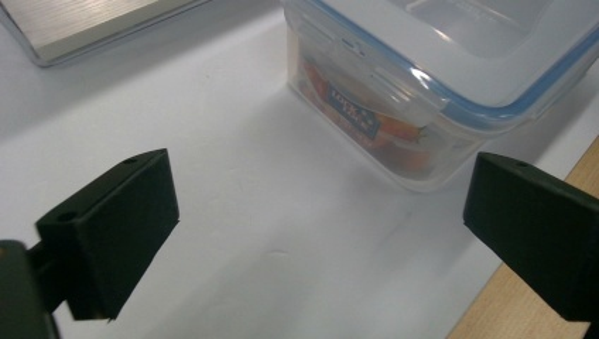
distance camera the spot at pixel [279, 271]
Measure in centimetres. 13.6 cm
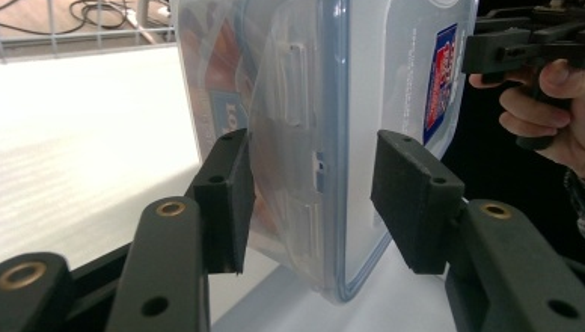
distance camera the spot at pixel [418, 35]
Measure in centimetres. 16.5 cm
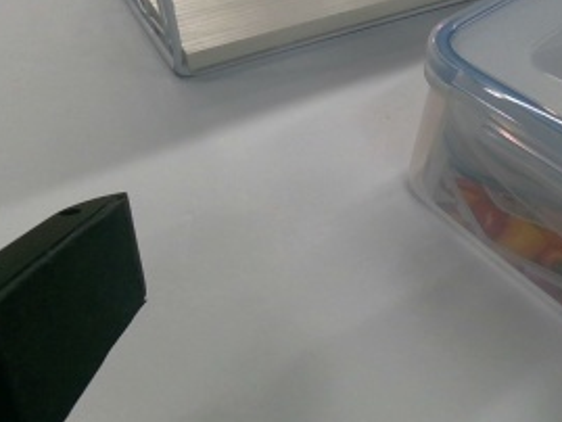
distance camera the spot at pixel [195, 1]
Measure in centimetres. 25.6 cm
